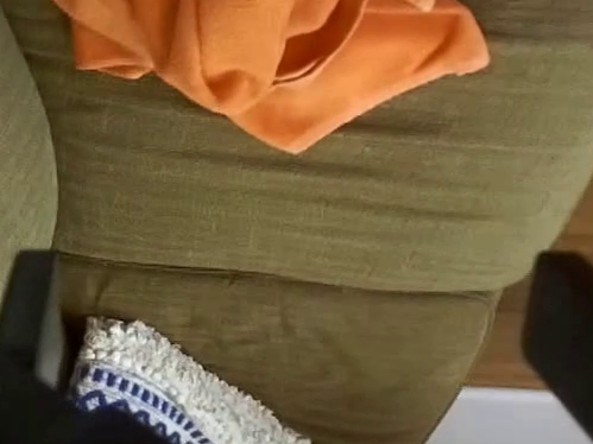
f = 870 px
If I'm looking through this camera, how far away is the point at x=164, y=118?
The point at x=164, y=118 sits about 88.3cm away.

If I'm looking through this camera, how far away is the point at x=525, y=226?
The point at x=525, y=226 sits about 99.7cm away.

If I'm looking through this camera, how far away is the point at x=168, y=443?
The point at x=168, y=443 sits about 9.4cm away.

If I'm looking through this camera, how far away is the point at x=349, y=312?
The point at x=349, y=312 sits about 114.7cm away.

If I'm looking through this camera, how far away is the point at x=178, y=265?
The point at x=178, y=265 sits about 107.4cm away.

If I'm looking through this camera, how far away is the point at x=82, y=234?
The point at x=82, y=234 sits about 103.5cm away.

